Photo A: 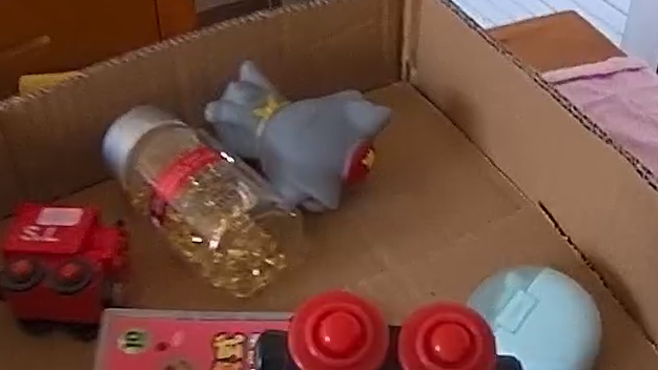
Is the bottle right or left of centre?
Left.
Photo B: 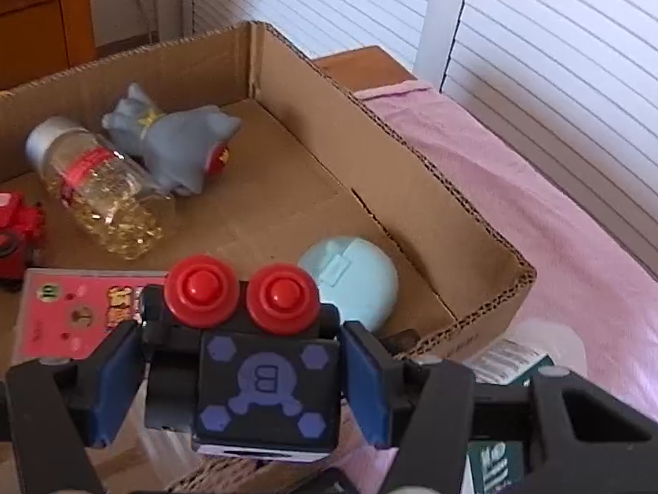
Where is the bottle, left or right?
Left.
